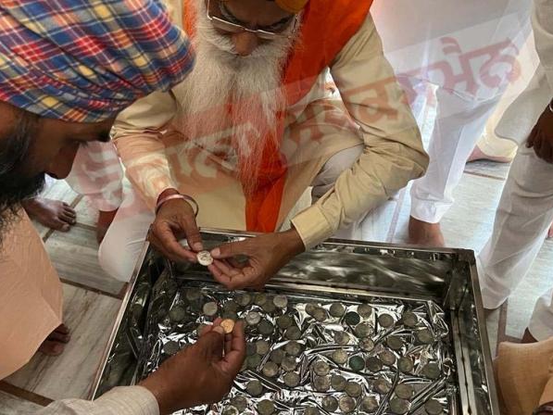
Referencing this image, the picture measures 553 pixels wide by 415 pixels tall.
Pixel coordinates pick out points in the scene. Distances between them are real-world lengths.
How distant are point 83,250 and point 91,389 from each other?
89 cm

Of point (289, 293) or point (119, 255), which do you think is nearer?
point (289, 293)

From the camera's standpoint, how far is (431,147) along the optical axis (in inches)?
70.4

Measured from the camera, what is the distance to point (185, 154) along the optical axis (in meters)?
1.52

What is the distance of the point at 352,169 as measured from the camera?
1378 mm

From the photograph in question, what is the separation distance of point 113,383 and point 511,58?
1.25m

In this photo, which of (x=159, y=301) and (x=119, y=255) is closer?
(x=159, y=301)

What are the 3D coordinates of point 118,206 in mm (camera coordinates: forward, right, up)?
(1849, -477, 4)

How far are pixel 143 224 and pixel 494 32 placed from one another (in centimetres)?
99

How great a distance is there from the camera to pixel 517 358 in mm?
1170

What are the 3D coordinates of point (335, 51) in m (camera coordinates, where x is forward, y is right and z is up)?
(1.31, 0.12, 0.33)

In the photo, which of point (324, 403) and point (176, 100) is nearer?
point (324, 403)

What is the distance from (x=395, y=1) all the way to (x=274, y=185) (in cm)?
57

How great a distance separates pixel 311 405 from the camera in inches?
44.2

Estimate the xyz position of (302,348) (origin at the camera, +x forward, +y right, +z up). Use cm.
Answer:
(120, 5, -27)

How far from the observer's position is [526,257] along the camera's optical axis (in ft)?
5.29

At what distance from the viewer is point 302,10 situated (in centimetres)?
123

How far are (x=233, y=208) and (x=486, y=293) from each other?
0.73 metres

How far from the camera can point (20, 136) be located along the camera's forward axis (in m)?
0.69

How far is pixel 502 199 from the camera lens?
1.49 m

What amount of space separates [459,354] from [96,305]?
3.31 feet
